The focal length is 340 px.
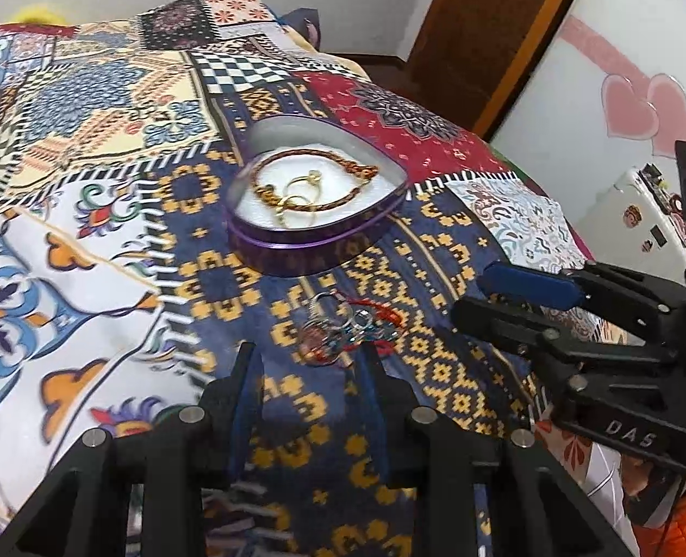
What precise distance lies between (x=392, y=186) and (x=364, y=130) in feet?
0.347

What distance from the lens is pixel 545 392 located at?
0.155 meters

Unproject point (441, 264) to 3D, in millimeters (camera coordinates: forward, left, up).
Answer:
(188, -57, 8)

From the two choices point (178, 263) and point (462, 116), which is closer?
point (178, 263)

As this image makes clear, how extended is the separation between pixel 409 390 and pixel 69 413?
4.53 inches

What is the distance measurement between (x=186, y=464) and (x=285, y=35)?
0.695 m

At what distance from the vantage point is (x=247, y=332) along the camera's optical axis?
0.145m

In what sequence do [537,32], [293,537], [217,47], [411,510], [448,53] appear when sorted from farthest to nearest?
[448,53], [537,32], [217,47], [411,510], [293,537]

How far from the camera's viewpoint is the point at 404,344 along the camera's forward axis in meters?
0.159

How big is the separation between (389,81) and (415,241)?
6.496ft

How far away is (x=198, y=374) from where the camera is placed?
125 mm

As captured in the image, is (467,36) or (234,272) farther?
(467,36)

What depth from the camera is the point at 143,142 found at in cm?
19.3

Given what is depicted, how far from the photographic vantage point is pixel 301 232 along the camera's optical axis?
0.483 ft

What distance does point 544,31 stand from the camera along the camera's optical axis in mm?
690

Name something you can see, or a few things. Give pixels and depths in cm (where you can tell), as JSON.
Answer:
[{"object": "patchwork bedspread", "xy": [36, 243], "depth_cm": 12.6}, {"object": "braided gold-brown bracelet", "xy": [353, 170]}, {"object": "purple heart-shaped tin", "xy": [309, 243], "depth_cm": 15.2}]

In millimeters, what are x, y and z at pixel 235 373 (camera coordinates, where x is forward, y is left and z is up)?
(101, 34, -31)

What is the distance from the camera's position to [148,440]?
0.066m
